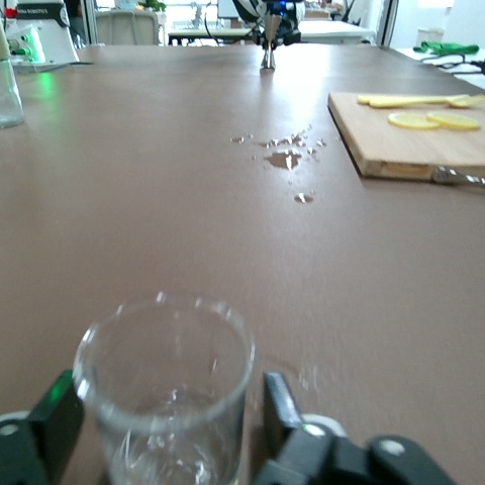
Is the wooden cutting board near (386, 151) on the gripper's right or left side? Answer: I'd say right.
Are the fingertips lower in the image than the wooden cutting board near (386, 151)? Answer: Yes.
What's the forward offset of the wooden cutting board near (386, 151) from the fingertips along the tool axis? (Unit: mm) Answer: About 225 millimetres.
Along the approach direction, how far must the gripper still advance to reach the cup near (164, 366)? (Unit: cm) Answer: 0.7 centimetres more.
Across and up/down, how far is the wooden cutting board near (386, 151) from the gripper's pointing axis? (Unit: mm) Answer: Shift 191 millimetres right and 124 millimetres up.
